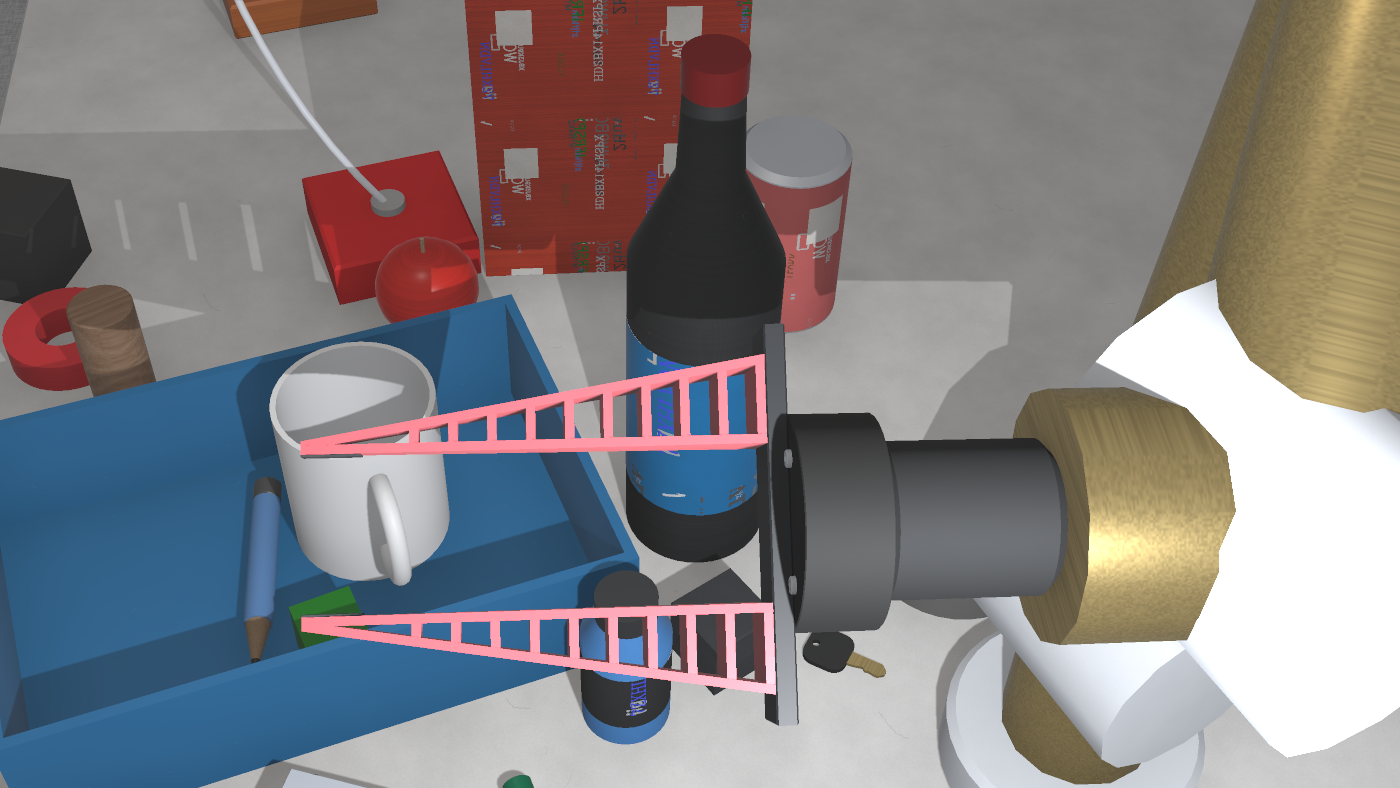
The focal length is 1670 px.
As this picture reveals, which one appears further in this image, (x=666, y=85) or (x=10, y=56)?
(x=10, y=56)

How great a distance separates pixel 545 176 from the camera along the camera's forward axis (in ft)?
3.288

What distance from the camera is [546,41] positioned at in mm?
934

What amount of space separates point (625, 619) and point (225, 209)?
483mm

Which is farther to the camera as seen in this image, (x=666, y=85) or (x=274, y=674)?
(x=666, y=85)

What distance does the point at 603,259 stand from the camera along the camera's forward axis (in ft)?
3.459

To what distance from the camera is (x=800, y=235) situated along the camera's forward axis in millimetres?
968

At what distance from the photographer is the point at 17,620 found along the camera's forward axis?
859mm

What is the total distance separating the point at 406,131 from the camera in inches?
45.52

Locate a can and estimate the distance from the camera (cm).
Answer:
[803,207], 95.3 cm

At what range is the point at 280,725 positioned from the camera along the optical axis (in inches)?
31.13

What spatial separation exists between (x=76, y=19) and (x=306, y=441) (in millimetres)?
912

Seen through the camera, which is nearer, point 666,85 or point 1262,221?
point 1262,221

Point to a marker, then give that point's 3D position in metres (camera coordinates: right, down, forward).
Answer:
(262, 564), at (-0.228, 0.089, 0.871)

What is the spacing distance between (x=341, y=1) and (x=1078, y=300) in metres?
0.580

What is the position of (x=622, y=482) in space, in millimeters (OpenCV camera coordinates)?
(-44, 50, 942)

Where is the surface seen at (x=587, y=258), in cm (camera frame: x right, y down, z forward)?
(-7.1, -8.5, 105.2)

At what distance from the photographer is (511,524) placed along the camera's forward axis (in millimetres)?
914

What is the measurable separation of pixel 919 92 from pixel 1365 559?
2.727 feet
